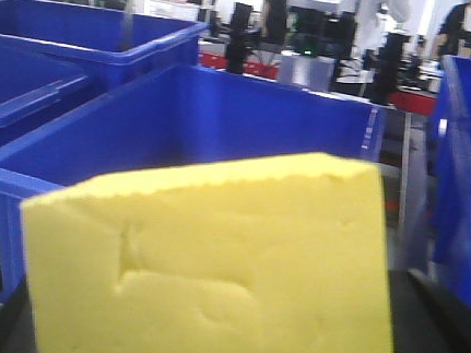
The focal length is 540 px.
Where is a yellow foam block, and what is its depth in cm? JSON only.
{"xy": [211, 305], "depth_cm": 7.9}
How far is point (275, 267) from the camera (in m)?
0.080
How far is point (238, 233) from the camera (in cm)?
7.9
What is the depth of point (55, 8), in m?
1.248
